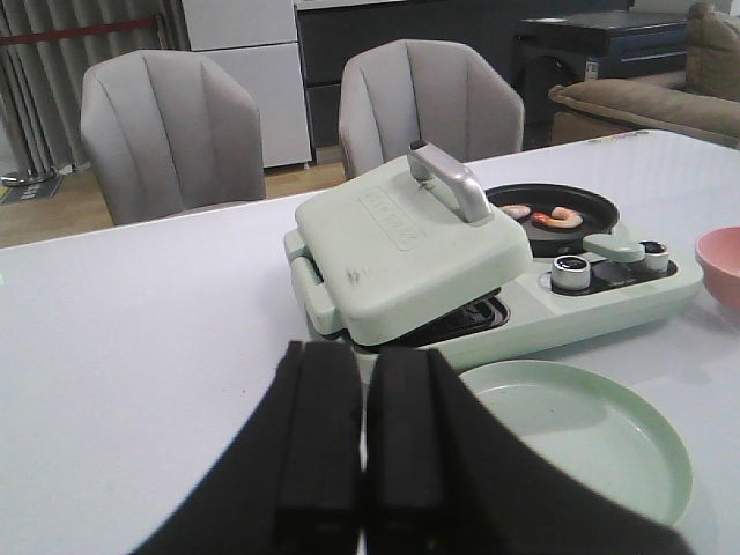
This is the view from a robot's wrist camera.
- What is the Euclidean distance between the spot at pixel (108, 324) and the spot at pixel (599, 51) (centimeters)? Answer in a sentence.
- Taking depth into account, the spot at pixel (108, 324) and the spot at pixel (599, 51) are 201.0 centimeters apart.
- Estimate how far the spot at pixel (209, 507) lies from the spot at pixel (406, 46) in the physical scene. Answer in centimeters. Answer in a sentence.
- The spot at pixel (406, 46) and the spot at pixel (209, 507) sit about 151.8 centimeters from each other.
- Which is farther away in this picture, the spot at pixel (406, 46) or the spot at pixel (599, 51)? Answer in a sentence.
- As for the spot at pixel (406, 46) and the spot at pixel (599, 51), the farther away is the spot at pixel (599, 51).
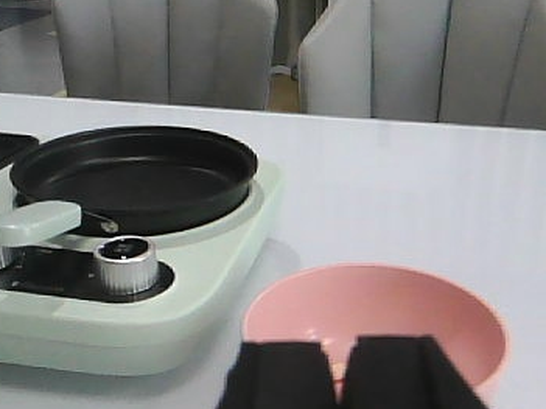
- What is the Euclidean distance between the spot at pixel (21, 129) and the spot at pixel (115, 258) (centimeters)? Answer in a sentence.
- Taking depth into account, the spot at pixel (21, 129) and the spot at pixel (115, 258) are 50.2 centimeters apart.
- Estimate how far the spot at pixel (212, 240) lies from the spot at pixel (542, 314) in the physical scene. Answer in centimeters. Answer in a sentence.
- The spot at pixel (542, 314) and the spot at pixel (212, 240) sit about 22.7 centimeters from each other.
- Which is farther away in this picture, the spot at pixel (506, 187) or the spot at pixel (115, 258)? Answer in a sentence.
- As for the spot at pixel (506, 187) and the spot at pixel (115, 258), the farther away is the spot at pixel (506, 187).
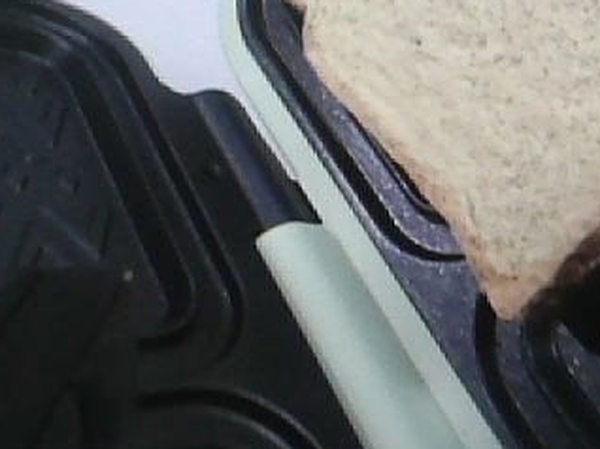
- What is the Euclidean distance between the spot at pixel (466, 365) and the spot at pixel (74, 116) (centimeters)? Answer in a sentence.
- Taking depth into account, the spot at pixel (466, 365) and the spot at pixel (74, 116) are 11.1 centimeters apart.
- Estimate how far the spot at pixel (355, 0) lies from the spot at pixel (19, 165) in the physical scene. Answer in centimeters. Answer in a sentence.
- The spot at pixel (19, 165) and the spot at pixel (355, 0) sit about 8.5 centimeters from each other.
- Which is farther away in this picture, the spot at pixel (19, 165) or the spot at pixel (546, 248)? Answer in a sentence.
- As for the spot at pixel (19, 165) and the spot at pixel (546, 248), the farther away is the spot at pixel (19, 165).
